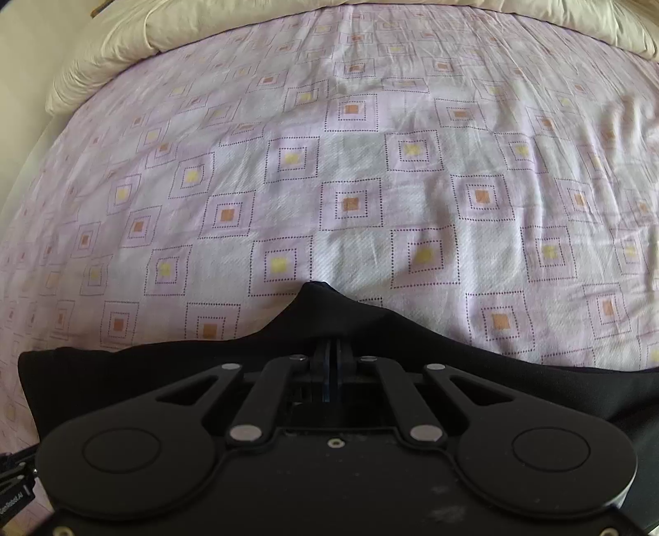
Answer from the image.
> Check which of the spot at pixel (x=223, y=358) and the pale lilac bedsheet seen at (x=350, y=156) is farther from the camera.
The pale lilac bedsheet seen at (x=350, y=156)
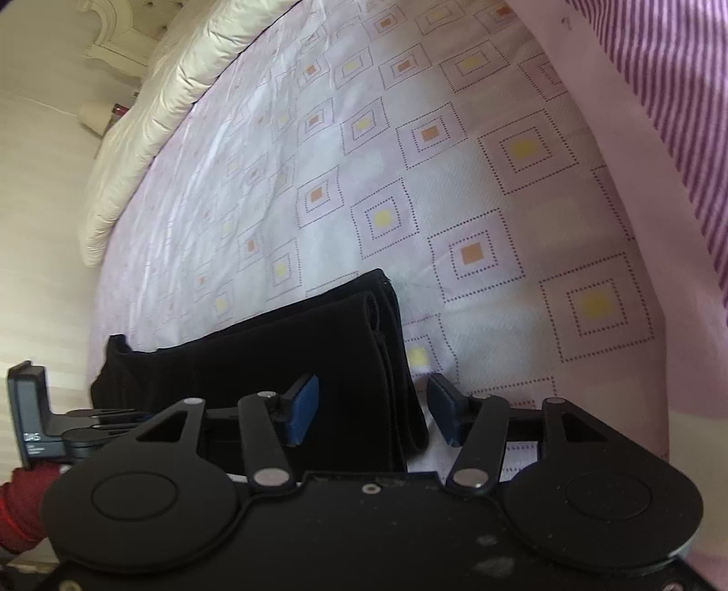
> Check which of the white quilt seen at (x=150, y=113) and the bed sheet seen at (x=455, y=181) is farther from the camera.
The white quilt
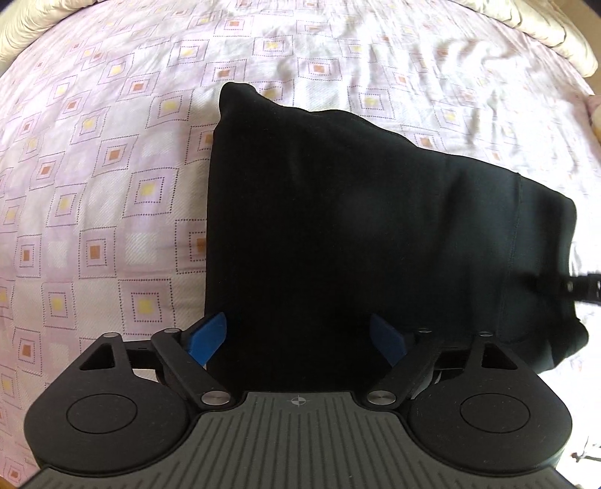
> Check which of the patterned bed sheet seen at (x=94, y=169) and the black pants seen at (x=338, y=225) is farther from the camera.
The patterned bed sheet
